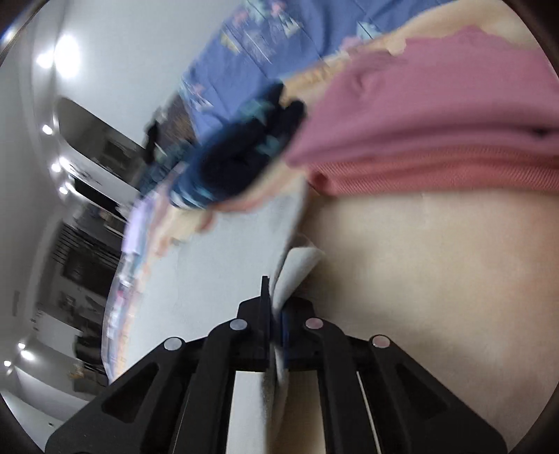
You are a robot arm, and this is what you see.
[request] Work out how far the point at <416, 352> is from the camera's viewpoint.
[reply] about 0.063 m
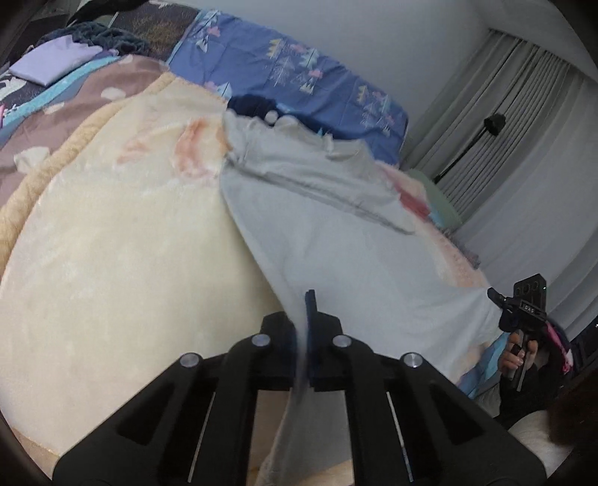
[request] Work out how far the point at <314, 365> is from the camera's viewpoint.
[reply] about 0.071 m
